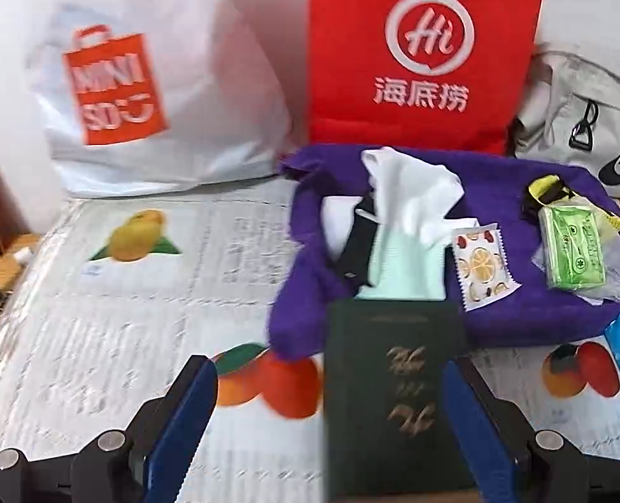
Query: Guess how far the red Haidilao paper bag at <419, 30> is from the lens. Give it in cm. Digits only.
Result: 31.0
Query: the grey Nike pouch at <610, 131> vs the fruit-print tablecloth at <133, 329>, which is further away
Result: grey Nike pouch
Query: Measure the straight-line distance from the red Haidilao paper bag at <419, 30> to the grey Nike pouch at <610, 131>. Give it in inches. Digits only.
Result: 10.6
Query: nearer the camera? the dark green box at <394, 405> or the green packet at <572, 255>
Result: dark green box
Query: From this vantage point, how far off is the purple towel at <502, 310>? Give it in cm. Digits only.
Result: 24.1
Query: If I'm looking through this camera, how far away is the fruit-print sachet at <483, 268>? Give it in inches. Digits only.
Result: 11.4
